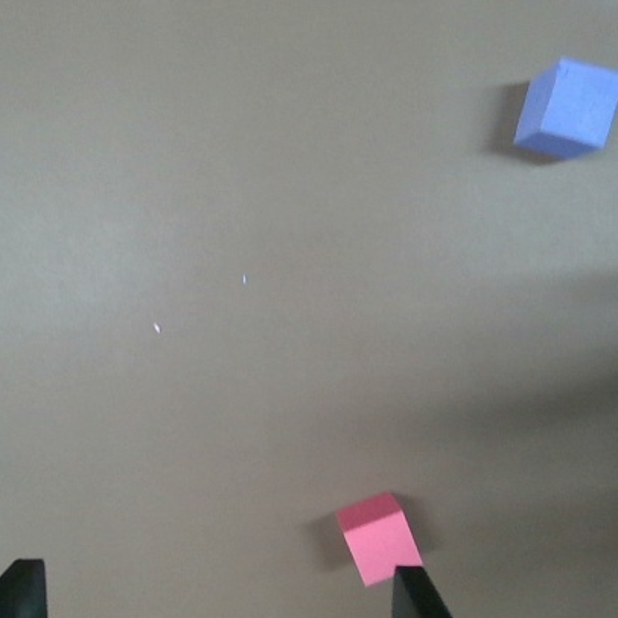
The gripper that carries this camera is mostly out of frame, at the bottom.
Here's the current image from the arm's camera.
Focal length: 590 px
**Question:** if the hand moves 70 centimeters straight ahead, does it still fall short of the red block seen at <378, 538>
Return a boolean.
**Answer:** False

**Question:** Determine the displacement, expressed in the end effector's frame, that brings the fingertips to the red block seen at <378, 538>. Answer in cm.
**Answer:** right 12.5, down 13.2, forward 39.1

